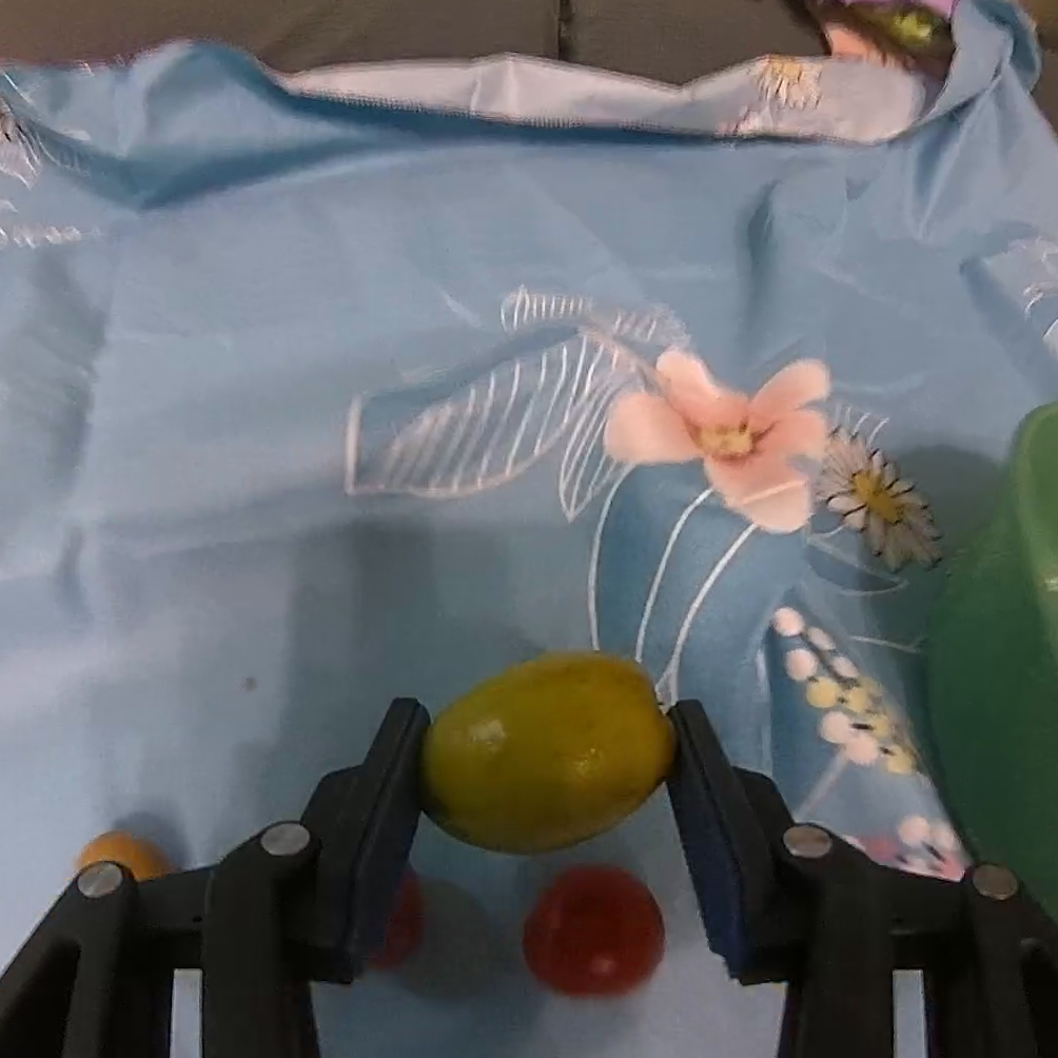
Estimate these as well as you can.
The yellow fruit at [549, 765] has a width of 4.3 centimeters.
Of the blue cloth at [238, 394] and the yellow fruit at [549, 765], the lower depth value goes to the yellow fruit.
